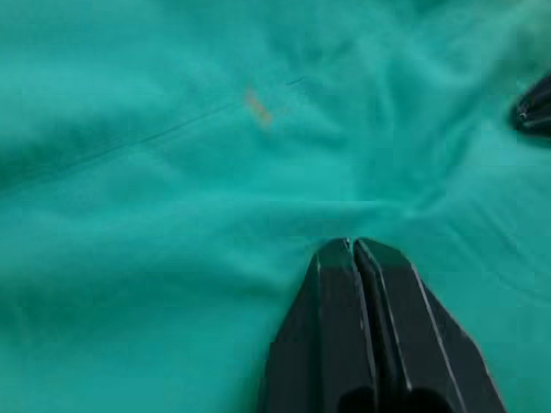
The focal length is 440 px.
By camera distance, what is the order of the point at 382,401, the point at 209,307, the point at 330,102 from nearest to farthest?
the point at 382,401 < the point at 209,307 < the point at 330,102

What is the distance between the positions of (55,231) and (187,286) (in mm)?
26

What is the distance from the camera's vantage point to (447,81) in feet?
0.422

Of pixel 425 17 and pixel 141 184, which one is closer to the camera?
pixel 141 184

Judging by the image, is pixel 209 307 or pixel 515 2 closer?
pixel 209 307

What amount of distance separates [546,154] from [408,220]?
54 millimetres

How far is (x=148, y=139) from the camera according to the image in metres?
0.098

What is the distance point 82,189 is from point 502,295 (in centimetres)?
9.6

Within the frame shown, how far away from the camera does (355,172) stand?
0.112 metres

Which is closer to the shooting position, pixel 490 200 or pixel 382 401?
pixel 382 401

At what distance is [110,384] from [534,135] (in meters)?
0.130

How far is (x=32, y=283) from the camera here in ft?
0.261

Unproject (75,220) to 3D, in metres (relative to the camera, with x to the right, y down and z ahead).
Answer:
(-0.038, 0.003, 0.086)

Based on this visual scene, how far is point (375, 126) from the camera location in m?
0.118

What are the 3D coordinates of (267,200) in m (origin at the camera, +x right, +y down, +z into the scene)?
(-0.002, -0.001, 0.101)

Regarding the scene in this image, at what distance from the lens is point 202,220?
0.093m

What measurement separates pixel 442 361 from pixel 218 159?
0.214ft

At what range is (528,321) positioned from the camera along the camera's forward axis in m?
0.095

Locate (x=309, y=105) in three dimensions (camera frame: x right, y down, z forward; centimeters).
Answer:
(0.9, -2.7, 11.6)

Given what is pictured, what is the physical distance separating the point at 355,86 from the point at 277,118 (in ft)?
0.084

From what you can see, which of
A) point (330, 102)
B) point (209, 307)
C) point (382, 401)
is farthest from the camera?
point (330, 102)

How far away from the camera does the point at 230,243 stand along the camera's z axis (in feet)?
0.301

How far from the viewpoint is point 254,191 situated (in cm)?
10.1
